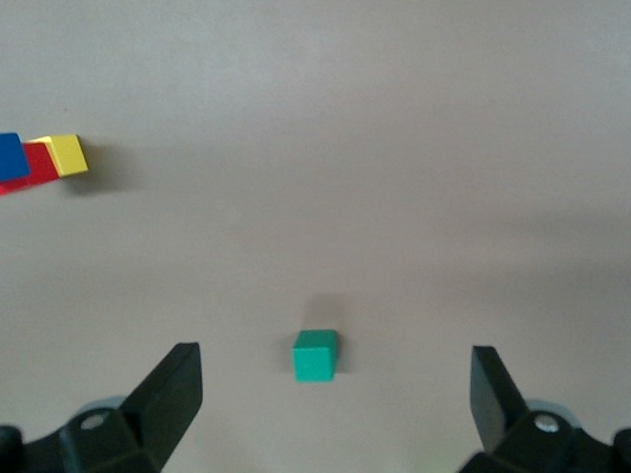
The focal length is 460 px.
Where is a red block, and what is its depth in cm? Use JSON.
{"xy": [38, 155], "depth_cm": 53.9}
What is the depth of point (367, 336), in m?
0.63
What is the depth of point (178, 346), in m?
0.15
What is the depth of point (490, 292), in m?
0.61
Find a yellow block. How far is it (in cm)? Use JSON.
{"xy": [64, 147], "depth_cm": 57.6}
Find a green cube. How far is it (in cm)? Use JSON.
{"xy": [314, 349], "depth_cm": 58.5}
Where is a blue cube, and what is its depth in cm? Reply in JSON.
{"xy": [8, 164], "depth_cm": 49.2}
